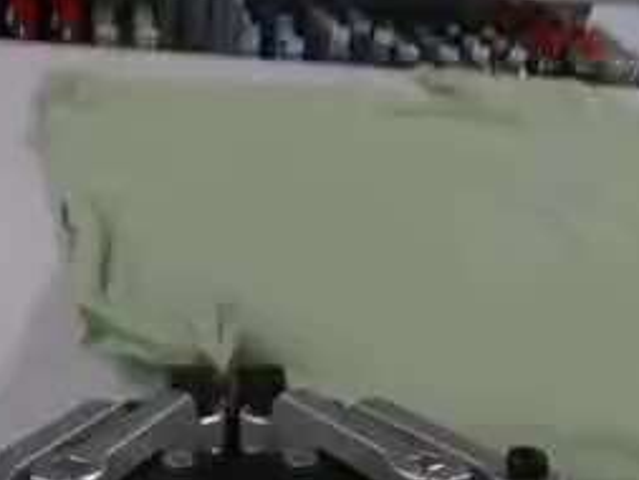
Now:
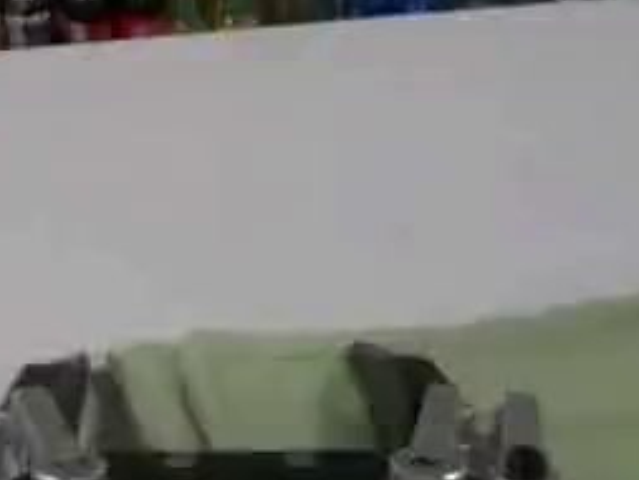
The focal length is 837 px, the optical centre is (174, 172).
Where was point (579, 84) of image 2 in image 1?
[309, 103]
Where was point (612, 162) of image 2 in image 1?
[307, 137]
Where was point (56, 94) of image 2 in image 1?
[12, 65]
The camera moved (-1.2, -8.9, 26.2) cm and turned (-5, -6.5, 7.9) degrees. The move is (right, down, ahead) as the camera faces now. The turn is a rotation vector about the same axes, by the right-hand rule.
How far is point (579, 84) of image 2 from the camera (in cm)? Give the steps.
Same point in image 1: (309, 103)
Lens distortion: small
With the camera's turn undone = (309, 103) rotated by (5, 6.5, -7.9) degrees = (394, 1)
Parallax in x = 394 - 579 = -185 px
Pixels from centre = 394 - 174 = 220 px
Depth = (focal length × move right - pixels from centre × move ahead) / parallax = (837 × (-1.2) - 220 × 26.2) / (-185) = (-1004.4 - 5764) / (-185) = -6768.4 / (-185) = 36.6 cm
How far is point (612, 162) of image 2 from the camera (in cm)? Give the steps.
Same point in image 1: (307, 137)
Lens distortion: small
With the camera's turn undone = (307, 137) rotated by (5, 6.5, -7.9) degrees = (396, 36)
Parallax in x = 396 - 612 = -216 px
Pixels from centre = 396 - 174 = 222 px
Depth = (focal length × move right - pixels from centre × move ahead) / parallax = (837 × (-1.2) - 222 × 26.2) / (-216) = (-1004.4 - 5816.4) / (-216) = -6820.8 / (-216) = 31.6 cm
